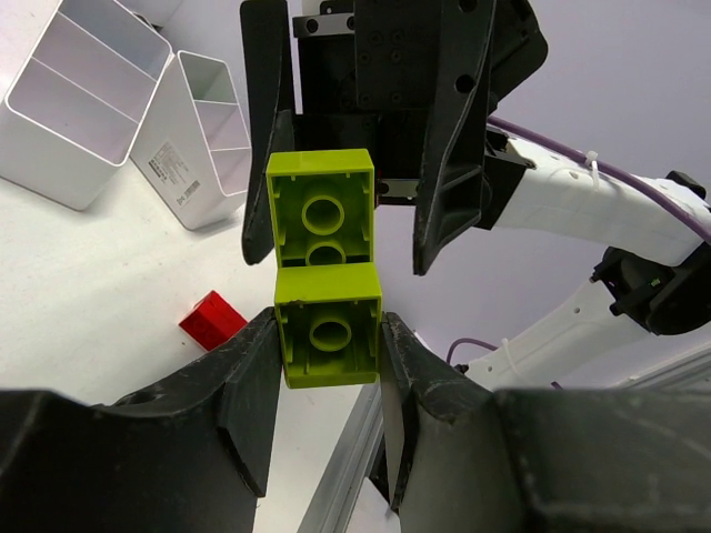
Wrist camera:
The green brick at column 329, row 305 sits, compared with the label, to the right in the photo.
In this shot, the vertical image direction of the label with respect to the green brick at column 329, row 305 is up.
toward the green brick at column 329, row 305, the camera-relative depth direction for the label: closer
